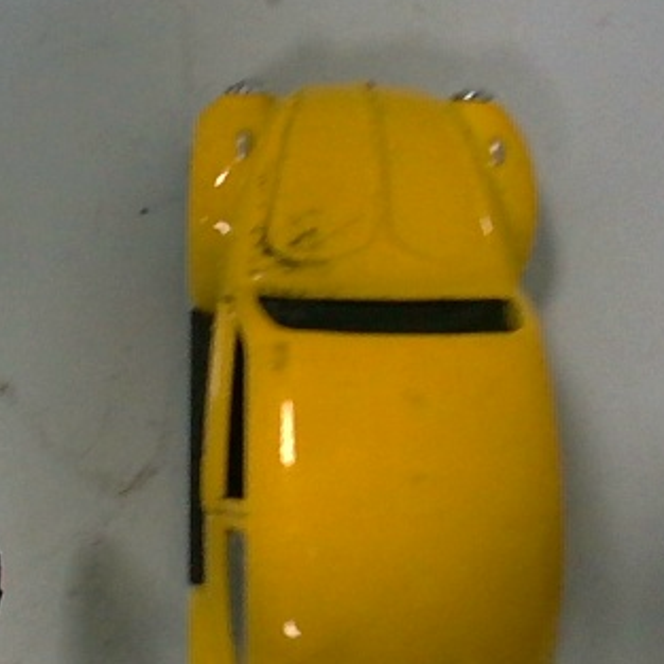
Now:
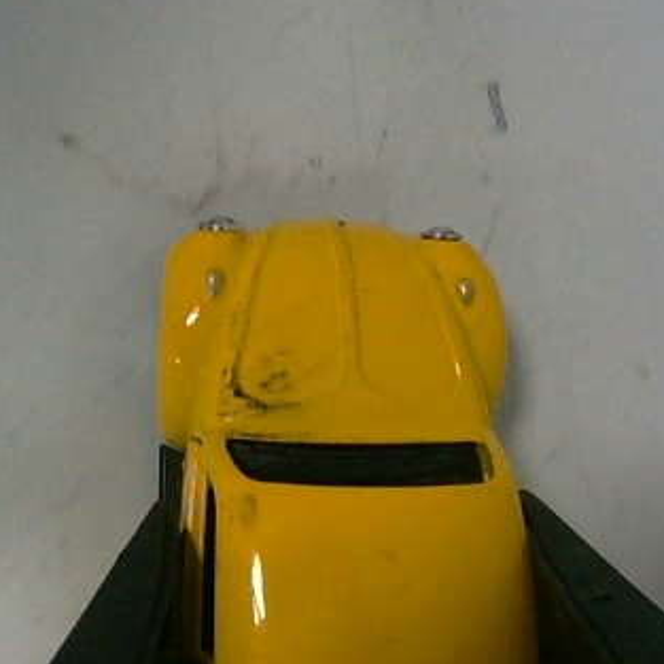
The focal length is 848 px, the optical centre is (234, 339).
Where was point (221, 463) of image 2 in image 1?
moved
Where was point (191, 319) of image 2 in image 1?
moved
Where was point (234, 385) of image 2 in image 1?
moved
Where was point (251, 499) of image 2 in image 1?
moved
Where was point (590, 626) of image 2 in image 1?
on the gripper
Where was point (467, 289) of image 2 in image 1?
moved
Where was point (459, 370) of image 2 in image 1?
moved
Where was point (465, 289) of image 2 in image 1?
moved
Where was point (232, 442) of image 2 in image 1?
moved
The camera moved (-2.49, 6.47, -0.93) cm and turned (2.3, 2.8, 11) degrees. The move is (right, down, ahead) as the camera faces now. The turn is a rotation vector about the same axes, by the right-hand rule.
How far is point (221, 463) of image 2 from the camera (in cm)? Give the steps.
Same point in image 1: it moved, so can't triangulate
Estimated depth: about 9.2 cm
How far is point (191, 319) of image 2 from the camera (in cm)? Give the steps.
Same point in image 1: it moved, so can't triangulate
Estimated depth: about 11.3 cm
